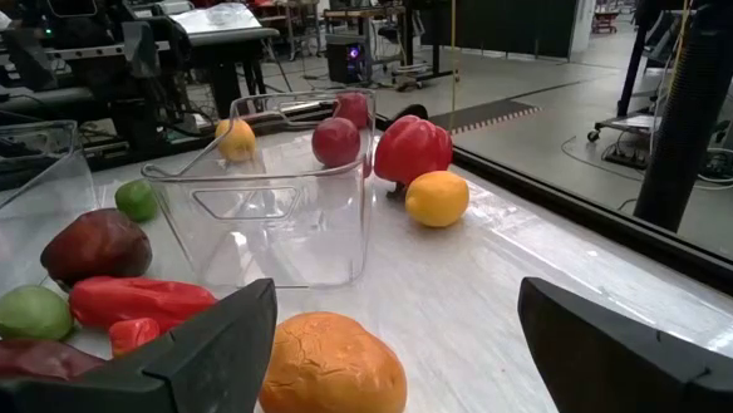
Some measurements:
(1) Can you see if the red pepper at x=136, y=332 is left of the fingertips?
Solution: Yes.
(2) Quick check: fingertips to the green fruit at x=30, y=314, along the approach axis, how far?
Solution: Around 5.6in.
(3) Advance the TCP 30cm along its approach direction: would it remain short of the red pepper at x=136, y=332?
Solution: No.
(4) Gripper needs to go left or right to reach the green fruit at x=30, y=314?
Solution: Left.
